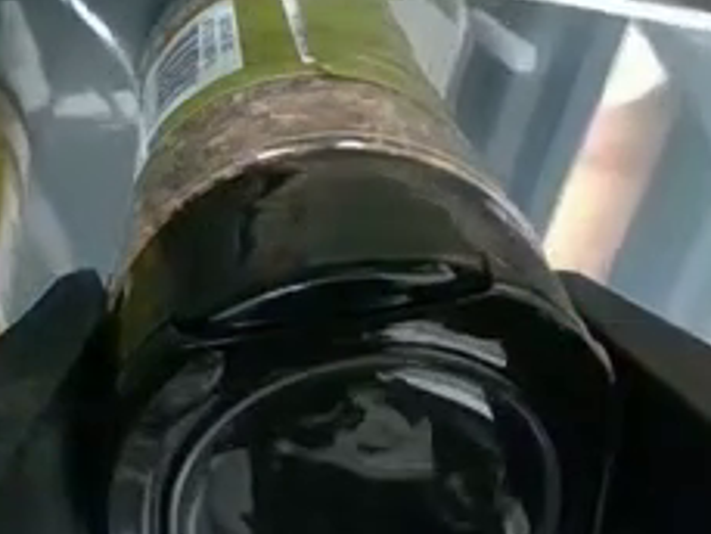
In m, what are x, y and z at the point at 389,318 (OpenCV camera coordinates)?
(0.002, 0.004, 0.076)

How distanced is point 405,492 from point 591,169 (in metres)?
0.15

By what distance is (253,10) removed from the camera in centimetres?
12.7

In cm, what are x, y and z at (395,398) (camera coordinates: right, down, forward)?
(0.3, 1.0, 7.8)

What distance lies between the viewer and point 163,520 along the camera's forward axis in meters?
0.08

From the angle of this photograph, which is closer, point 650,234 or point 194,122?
point 194,122

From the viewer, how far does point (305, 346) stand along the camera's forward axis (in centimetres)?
7.5

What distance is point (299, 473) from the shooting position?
8.0 centimetres

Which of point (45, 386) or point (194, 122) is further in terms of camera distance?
point (194, 122)

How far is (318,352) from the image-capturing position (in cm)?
7.6

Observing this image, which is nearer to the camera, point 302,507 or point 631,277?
point 302,507

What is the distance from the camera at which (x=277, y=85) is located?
10.6cm

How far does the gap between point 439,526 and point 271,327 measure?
0.074ft

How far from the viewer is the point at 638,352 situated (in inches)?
3.47

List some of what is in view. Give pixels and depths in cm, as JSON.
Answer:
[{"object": "dark-lidded jar", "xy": [333, 442], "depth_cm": 7.9}]

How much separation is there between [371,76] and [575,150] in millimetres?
95

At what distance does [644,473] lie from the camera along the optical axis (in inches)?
3.39

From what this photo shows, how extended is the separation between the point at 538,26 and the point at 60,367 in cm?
12.5
